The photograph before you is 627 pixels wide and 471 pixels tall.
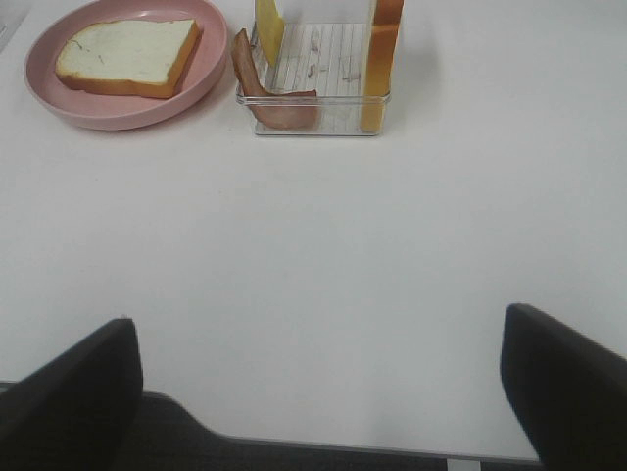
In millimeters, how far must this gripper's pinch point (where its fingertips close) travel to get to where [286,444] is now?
214

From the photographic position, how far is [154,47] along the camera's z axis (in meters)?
0.494

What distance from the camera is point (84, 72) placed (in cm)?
47.8

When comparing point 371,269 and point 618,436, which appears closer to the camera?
point 618,436

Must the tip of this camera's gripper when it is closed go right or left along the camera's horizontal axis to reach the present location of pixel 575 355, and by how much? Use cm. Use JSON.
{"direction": "right", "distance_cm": 4.8}

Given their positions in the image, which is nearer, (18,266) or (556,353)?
(556,353)

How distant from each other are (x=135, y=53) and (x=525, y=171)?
382mm

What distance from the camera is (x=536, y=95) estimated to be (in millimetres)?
456

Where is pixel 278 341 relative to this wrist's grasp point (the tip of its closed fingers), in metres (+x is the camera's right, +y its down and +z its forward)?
(-0.025, 0.055, 0.220)

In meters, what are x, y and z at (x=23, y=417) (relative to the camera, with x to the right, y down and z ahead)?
(-0.045, 0.031, 0.077)

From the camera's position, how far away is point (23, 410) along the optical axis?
3.10 inches

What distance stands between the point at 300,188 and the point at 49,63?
1.001 feet

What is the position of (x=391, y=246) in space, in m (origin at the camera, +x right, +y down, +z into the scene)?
(0.059, 0.022, 0.375)

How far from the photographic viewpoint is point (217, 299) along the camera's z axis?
36.1 centimetres

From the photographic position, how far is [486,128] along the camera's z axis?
0.437 m

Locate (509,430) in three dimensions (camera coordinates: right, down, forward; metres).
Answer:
(0.119, 0.128, 0.300)

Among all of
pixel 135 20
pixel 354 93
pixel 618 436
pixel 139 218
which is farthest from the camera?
pixel 135 20

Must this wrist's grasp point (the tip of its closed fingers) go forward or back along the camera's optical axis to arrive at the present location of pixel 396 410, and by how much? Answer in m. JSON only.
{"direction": "forward", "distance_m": 0.190}

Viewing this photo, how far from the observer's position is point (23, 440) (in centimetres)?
7.4

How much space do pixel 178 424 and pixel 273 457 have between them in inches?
2.55

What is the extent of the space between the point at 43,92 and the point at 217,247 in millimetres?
250

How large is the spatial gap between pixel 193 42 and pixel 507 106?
0.319 metres

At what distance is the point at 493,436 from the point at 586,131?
27.3 cm

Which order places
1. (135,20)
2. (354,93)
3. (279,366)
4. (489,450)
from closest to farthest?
(489,450)
(279,366)
(354,93)
(135,20)

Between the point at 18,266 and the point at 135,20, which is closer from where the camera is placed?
the point at 18,266

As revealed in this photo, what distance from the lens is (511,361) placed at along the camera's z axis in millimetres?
115

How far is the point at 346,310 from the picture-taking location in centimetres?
34.9
